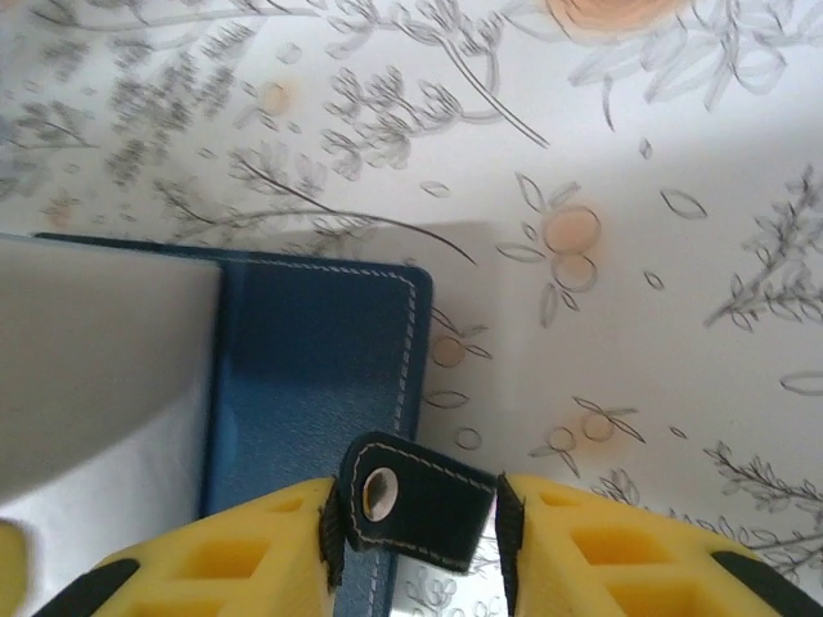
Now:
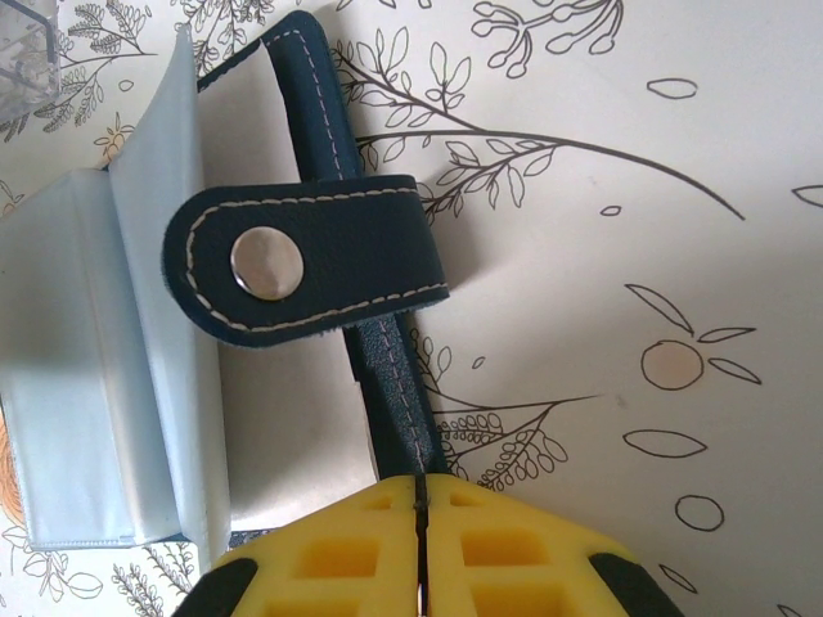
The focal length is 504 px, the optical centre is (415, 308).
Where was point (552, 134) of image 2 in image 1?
[373, 214]
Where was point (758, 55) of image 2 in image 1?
[475, 174]
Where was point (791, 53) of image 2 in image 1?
[490, 174]
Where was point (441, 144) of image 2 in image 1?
[308, 219]
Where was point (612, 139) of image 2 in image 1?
[406, 218]
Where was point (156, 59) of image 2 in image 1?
[98, 151]
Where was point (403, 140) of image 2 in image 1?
[284, 216]
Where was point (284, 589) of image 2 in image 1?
on the gripper
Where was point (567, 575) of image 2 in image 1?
on the gripper
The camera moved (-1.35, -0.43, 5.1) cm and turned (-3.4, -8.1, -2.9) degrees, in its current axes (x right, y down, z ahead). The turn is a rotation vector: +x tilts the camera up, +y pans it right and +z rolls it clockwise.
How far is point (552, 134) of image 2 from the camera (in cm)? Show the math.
Match in image 1: (373, 214)
Lens distortion: small
With the camera's turn undone = (373, 214) rotated by (3.4, 8.1, 2.9) degrees = (450, 183)
Parallax in x = 450 − 552 = -102 px
Pixels from centre = 450 − 415 = 35 px
Depth = (focal length × move right − pixels from centre × move ahead) ÷ parallax = (504 × (-1.35) − 35 × 5.1) ÷ (-102) = (-680.4 − 178.5) ÷ (-102) = -858.9 ÷ (-102) = 8.4 cm
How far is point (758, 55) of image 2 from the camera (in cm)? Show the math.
Match in image 1: (475, 174)
Lens distortion: small
With the camera's turn undone = (475, 174) rotated by (3.4, 8.1, 2.9) degrees = (559, 142)
Parallax in x = 559 − 758 = -199 px
Pixels from centre = 559 − 415 = 144 px
Depth = (focal length × move right − pixels from centre × move ahead) ÷ parallax = (504 × (-1.35) − 144 × 5.1) ÷ (-199) = (-680.4 − 734.4) ÷ (-199) = -1414.8 ÷ (-199) = 7.1 cm
